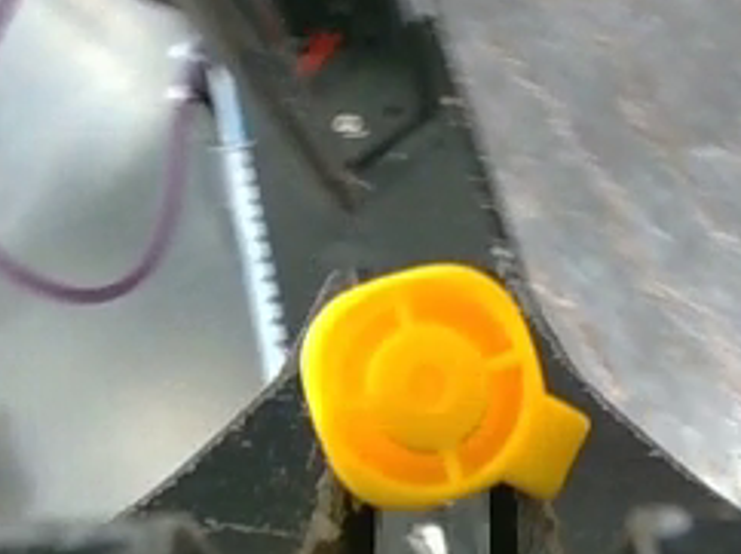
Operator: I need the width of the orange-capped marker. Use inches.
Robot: Something like 0.7 in.
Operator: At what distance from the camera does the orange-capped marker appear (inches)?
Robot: 3.4 in, roughly.
